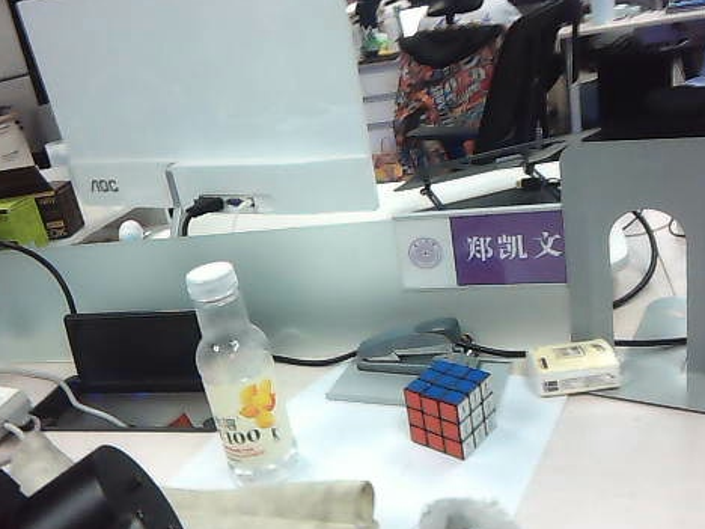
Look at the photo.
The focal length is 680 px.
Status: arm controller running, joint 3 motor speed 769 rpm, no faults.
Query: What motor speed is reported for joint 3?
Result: The reported motor speed for joint 3 is 769 rpm.
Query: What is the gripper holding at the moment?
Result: Nothing that can be seen.
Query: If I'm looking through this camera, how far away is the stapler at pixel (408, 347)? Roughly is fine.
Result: 74cm
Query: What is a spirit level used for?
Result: A spirit level is used to check whether a surface is perfectly horizontal or vertical.
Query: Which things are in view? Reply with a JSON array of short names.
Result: ["monitor", "plastic bottle", "puzzle cube", "stapler", "white paper", "name plate", "small pale yellow box-shaped object", "grey bookend", "black cables", "office chair"]
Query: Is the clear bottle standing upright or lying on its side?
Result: The bottle is standing upright.
